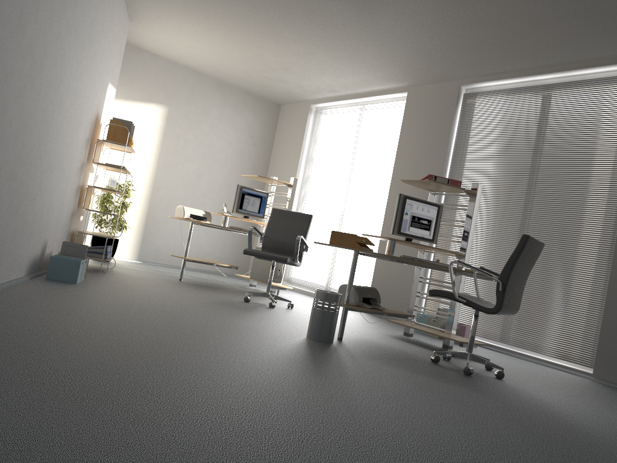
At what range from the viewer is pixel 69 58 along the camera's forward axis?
13.8ft

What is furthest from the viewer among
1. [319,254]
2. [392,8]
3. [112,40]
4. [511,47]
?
[319,254]

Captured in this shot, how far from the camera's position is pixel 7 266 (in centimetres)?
371

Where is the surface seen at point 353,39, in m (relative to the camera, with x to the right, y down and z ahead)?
(0.49, -2.09, 5.81)

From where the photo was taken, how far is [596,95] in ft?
17.1

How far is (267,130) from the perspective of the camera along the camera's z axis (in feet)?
29.6

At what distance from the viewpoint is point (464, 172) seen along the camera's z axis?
20.4 ft

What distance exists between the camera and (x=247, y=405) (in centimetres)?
213

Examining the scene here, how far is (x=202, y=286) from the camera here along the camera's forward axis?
626 centimetres

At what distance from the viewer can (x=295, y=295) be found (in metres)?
7.44

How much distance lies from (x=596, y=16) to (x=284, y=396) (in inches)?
160

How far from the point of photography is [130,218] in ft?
25.2

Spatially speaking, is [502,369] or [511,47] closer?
[502,369]

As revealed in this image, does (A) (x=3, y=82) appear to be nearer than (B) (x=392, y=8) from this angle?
Yes

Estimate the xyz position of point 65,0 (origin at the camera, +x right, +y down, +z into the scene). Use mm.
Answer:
(-1730, -1644, 3801)

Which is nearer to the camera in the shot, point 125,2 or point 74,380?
point 74,380

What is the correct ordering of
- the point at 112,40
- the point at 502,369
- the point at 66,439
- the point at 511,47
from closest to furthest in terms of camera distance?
1. the point at 66,439
2. the point at 502,369
3. the point at 511,47
4. the point at 112,40

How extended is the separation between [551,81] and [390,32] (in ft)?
5.94

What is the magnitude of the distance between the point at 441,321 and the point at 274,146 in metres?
4.65

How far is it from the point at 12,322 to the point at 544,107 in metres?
5.22

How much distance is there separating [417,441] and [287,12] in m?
4.60

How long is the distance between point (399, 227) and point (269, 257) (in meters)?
1.39

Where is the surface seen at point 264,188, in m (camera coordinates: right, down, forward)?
(-0.75, -0.72, 9.09)
